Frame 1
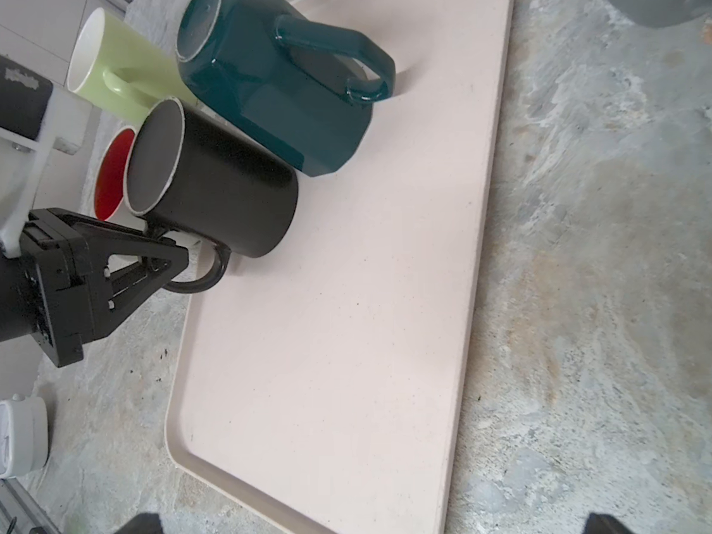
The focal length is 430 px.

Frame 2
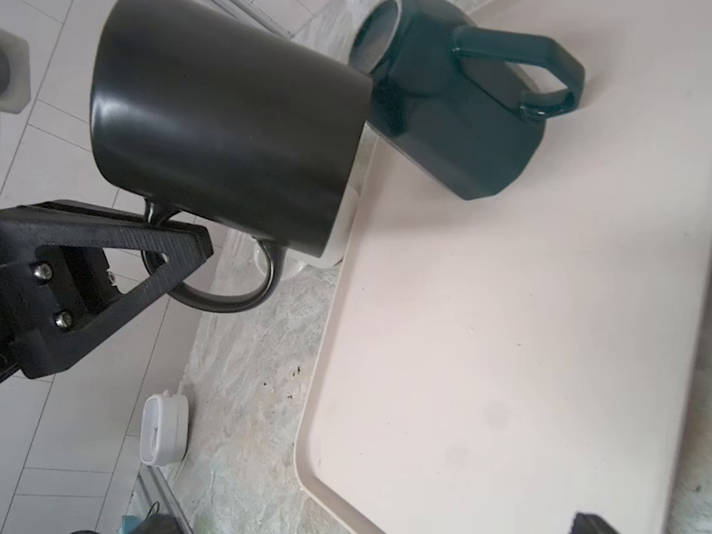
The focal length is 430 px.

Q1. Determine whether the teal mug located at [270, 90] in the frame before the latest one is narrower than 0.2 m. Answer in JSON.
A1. {"result": true}

